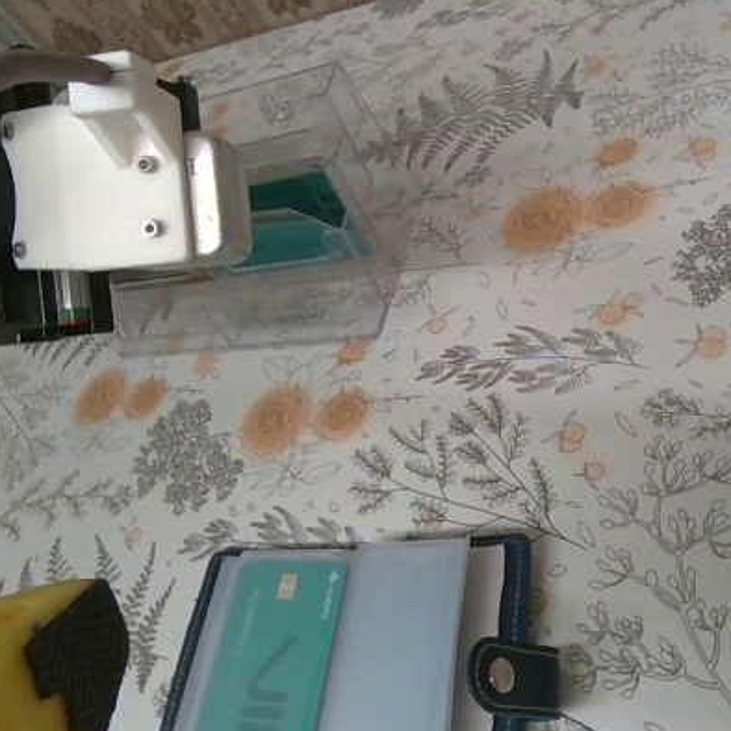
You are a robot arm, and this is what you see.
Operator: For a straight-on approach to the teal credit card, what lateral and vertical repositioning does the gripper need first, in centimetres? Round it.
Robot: Left by 8 centimeters, then down by 17 centimeters
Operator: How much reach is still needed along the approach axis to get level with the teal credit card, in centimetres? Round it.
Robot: About 12 centimeters
